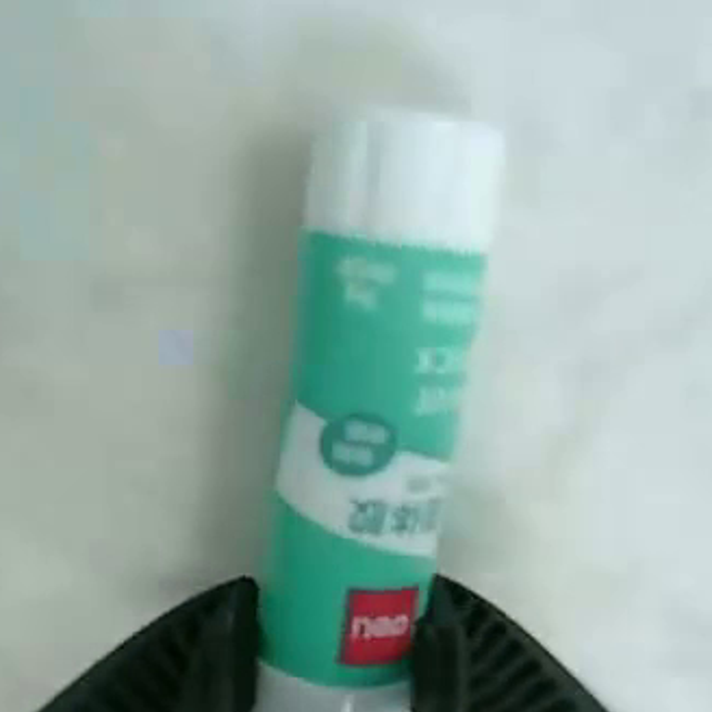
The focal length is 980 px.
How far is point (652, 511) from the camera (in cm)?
13.6
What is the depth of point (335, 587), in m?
0.122
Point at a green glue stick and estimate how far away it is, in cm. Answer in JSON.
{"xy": [402, 181], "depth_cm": 10.6}
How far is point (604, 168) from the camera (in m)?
0.123
